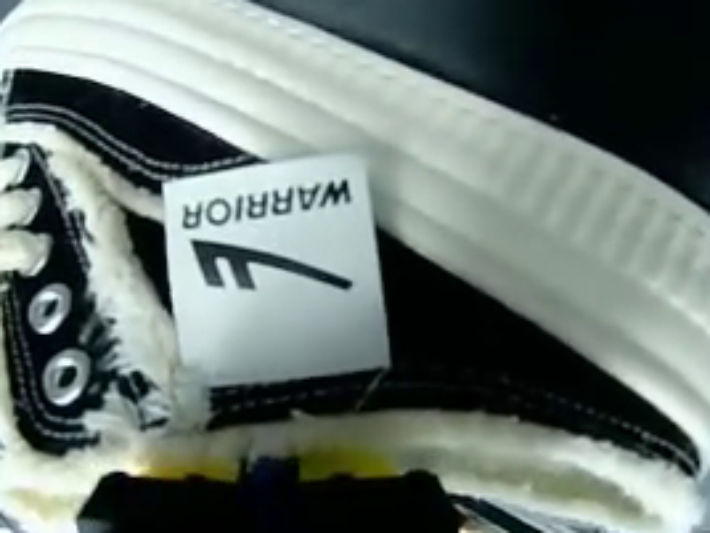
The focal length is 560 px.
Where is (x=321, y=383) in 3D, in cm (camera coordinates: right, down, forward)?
(-0.5, 2.0, 9.5)

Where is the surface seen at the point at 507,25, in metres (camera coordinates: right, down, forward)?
(0.026, -0.038, 0.083)

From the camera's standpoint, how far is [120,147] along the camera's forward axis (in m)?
0.115

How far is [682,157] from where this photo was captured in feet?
0.275

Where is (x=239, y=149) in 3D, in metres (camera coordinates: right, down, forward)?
(-0.022, -0.023, 0.106)

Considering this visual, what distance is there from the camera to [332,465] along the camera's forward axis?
0.296 feet

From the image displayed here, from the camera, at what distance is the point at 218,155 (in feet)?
0.353

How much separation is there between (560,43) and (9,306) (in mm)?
124

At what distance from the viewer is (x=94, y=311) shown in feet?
0.345

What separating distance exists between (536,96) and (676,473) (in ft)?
0.242

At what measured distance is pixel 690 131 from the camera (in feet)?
0.257

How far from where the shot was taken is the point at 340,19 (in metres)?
0.104

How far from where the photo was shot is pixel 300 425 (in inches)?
3.60

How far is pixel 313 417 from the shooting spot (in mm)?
93

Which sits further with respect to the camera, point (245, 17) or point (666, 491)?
point (245, 17)

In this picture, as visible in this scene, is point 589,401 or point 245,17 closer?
point 589,401

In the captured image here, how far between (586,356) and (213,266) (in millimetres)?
69

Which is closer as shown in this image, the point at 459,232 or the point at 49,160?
the point at 459,232

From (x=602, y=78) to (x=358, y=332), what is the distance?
0.194 ft

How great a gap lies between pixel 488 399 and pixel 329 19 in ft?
0.258

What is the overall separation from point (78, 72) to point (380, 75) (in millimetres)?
75
